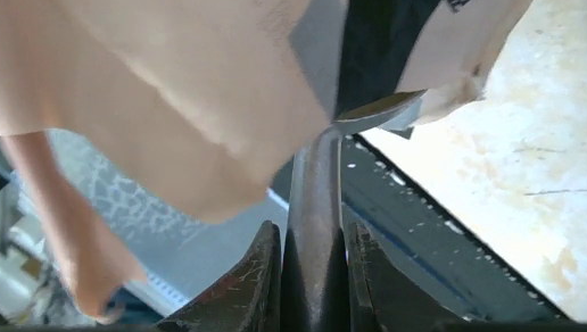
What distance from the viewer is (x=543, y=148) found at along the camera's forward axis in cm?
31.1

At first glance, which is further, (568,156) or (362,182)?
(362,182)

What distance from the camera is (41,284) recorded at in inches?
37.03

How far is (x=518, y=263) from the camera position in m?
0.390

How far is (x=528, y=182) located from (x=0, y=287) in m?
0.924

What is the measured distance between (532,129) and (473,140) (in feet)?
0.133

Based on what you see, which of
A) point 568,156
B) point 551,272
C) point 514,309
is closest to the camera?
point 568,156

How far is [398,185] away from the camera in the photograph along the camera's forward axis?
393mm

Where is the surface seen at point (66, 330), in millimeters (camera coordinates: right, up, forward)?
(-15, -11, 35)

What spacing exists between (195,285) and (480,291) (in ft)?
1.300

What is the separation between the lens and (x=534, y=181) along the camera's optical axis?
13.04 inches

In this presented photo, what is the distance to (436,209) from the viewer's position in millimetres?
394

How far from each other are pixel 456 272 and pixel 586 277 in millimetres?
105

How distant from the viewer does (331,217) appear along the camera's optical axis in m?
0.127

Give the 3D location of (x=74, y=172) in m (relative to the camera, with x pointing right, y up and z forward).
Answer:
(-0.267, -0.008, 0.629)

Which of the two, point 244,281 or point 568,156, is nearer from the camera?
point 244,281

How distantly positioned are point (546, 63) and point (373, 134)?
0.446 feet

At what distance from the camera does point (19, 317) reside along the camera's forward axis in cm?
91.5

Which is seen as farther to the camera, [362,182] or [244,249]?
[244,249]

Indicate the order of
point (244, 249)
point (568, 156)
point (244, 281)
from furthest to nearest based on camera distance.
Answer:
point (244, 249)
point (568, 156)
point (244, 281)

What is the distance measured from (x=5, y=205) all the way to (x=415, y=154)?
675 millimetres

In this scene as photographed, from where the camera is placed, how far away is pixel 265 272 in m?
0.102

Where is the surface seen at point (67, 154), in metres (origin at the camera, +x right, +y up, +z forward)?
(-0.266, 0.014, 0.609)
